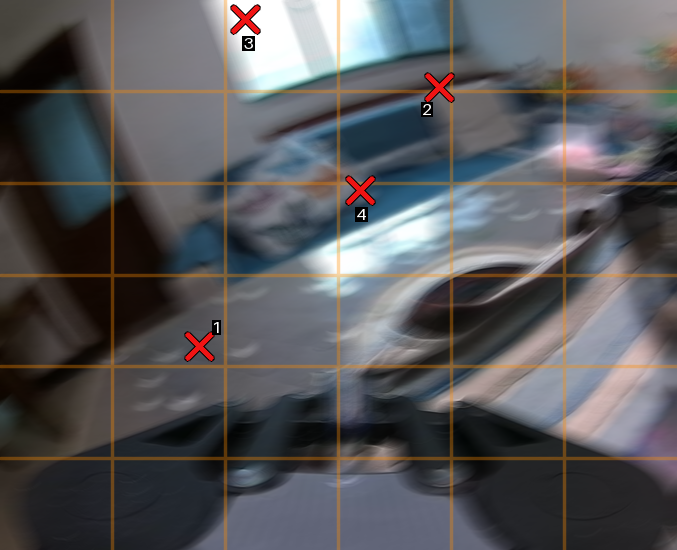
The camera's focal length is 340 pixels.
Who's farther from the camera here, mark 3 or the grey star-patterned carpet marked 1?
Mark 3 is the more distant one.
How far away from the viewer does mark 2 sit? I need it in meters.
2.22 m or so.
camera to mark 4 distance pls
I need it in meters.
About 1.57 m from the camera.
